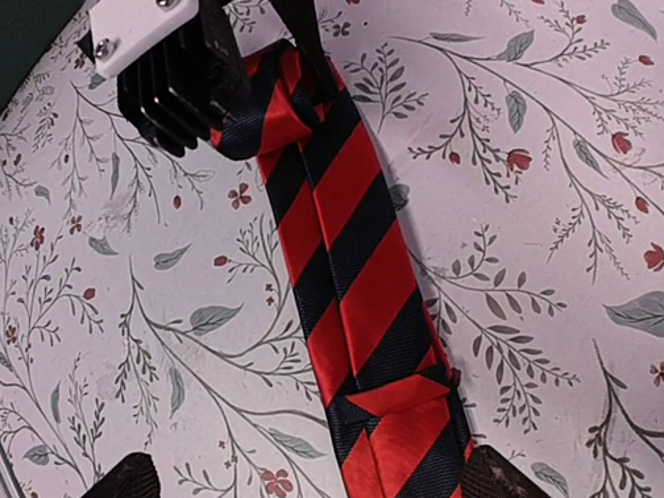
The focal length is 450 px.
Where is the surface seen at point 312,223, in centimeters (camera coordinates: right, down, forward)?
(-0.9, -1.2, 21.0)

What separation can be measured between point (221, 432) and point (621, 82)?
265 millimetres

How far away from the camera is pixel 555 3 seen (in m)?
0.205

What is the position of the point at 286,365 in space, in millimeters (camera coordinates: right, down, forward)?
(-21, 54, 204)

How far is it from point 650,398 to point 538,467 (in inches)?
2.20

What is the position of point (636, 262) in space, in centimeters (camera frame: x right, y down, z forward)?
(13.3, 0.6, 16.5)

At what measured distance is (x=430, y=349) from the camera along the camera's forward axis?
0.177 m

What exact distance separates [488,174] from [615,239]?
0.066m

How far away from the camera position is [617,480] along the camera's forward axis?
14.5 centimetres

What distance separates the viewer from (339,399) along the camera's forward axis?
0.598 feet

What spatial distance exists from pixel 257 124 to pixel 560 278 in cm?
14.7

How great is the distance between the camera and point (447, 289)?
0.623 feet

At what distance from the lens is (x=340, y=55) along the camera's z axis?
23.8 cm

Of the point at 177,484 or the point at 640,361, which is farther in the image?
the point at 177,484

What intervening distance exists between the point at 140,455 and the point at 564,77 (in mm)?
233

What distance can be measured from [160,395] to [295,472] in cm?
8.5

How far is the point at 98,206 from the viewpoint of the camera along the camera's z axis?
270 millimetres

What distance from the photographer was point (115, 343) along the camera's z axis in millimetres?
238

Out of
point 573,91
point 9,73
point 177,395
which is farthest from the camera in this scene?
point 9,73

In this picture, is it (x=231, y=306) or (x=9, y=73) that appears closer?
(x=231, y=306)

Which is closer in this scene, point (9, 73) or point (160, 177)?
point (160, 177)

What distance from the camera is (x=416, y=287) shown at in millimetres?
186

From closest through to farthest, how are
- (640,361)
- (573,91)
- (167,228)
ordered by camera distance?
(640,361) < (573,91) < (167,228)
